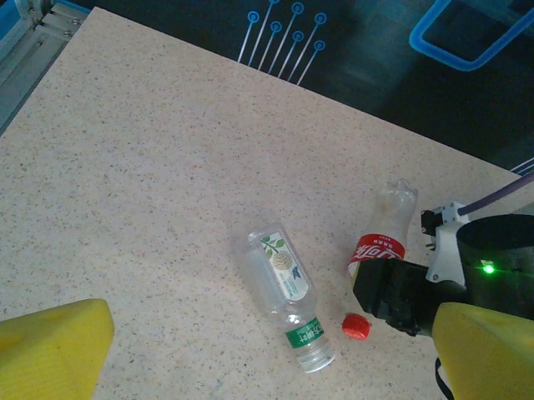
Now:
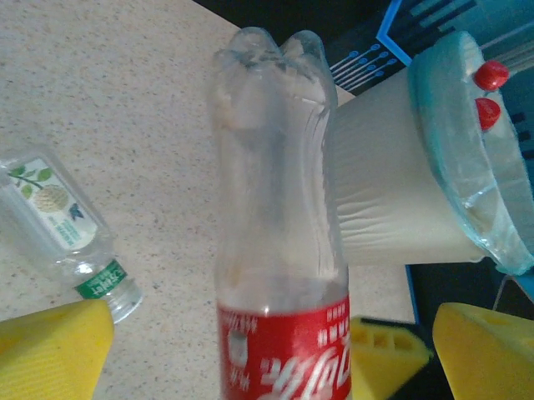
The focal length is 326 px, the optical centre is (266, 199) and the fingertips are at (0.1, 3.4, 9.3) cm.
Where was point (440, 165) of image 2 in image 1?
out of view
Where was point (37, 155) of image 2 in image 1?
[277, 230]
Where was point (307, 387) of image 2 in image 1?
out of view
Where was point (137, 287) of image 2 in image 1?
[330, 347]
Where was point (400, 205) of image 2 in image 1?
out of view
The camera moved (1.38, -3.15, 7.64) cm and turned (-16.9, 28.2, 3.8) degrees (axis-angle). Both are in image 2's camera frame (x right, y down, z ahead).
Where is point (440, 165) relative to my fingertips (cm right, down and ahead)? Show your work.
Same point in image 1: out of view, so can't triangulate
Estimated depth ≈ 28.3 cm
Right of the camera = (x − centre x) × depth ÷ focal length = (440 − 266) × 28.3 ÷ 326 = 15.1 cm
Down from the camera = (y − centre y) × depth ÷ focal length = (165 − 199) × 28.3 ÷ 326 = -3.0 cm
Offset = (right, down, depth) − fingertips = (15.1, -3.0, 28.3) − (0.1, 3.4, 9.3) = (15.0, -6.4, 19.0) cm
Between the fingers? no
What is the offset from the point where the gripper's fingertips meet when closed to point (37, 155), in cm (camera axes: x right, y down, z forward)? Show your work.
Same point in image 1: (277, 230)
Lens distortion: small
With the camera's turn undone = (277, 230) rotated by (16.9, -28.2, -3.8) degrees = (101, 134)
Parallax in x = 101 − 37 = 64 px
Pixels from centre = 101 − 266 = -165 px
Depth = (focal length × move right − pixels from centre × move ahead) ÷ parallax = (326 × 1.38 − (-165) × 7.64) ÷ 64 = (449.88 − (-1260.6)) ÷ 64 = 1710.48 ÷ 64 = 26.7 cm
Right of the camera ≈ -19.0 cm
Down from the camera ≈ -3.7 cm
Offset = (right, down, depth) − fingertips = (-19.0, -3.7, 26.7) − (0.1, 3.4, 9.3) = (-19.1, -7.1, 17.4) cm
Between the fingers? no
